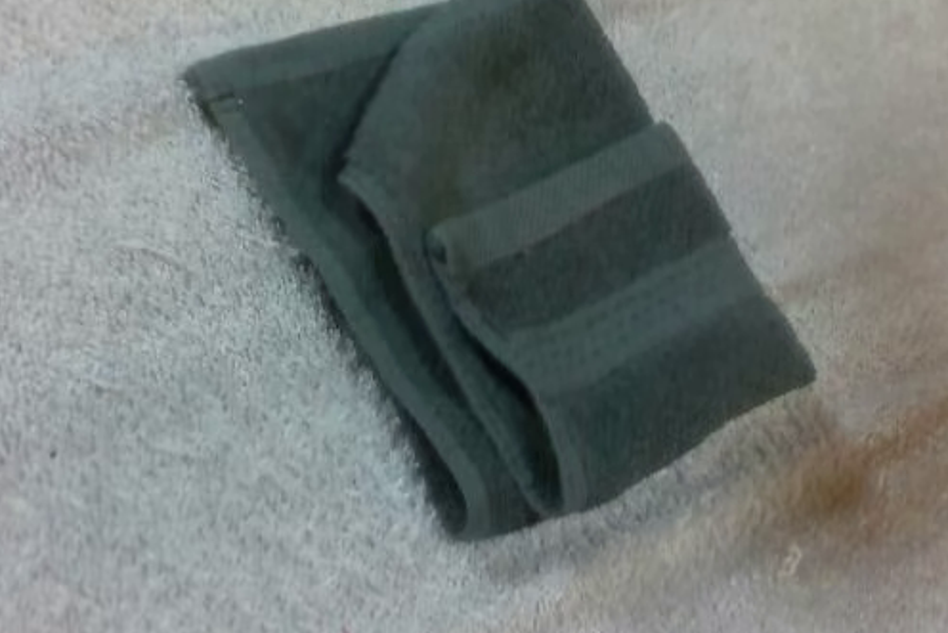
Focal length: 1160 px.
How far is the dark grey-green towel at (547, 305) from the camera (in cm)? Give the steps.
Actual span ≈ 17.1 cm
Endpoints: (379, 18), (647, 475)
Span in pixels = √((647 - 379)² + (475 - 18)²) = 530 px
Distance from the camera = focal length · actual span / span in pixels = 1160 · 17.1 / 530 = 37.4 cm
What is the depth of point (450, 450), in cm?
34.3
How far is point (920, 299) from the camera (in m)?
0.488
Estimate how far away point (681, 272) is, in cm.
41.2
